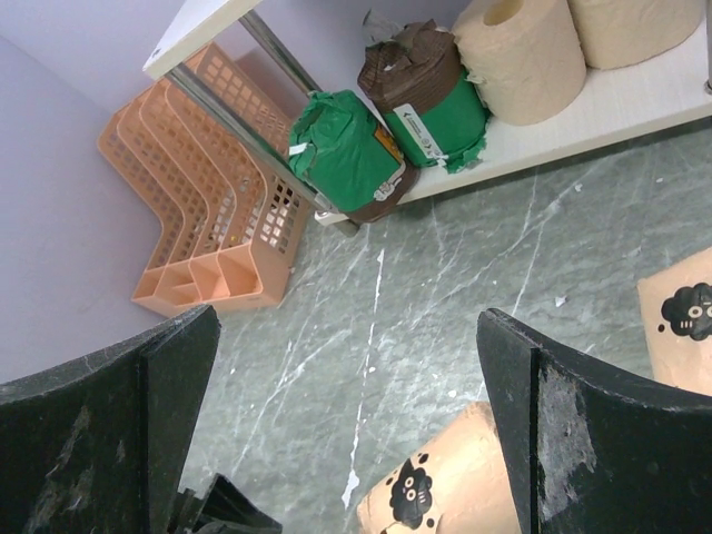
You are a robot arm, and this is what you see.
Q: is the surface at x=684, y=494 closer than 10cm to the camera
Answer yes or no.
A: yes
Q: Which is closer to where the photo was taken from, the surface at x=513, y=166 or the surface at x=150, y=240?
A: the surface at x=513, y=166
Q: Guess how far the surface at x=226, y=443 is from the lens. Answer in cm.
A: approx. 61cm
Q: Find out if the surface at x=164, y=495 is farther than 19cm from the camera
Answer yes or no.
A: no
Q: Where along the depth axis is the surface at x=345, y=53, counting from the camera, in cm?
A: approx. 70cm
